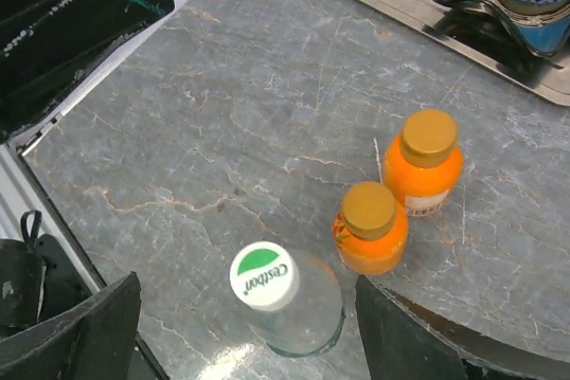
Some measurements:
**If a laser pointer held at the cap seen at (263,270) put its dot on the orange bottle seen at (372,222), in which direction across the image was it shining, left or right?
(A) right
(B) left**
A

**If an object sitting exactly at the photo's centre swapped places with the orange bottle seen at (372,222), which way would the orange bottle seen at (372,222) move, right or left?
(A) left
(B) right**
A

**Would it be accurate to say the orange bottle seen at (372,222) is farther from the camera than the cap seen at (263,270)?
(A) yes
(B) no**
A

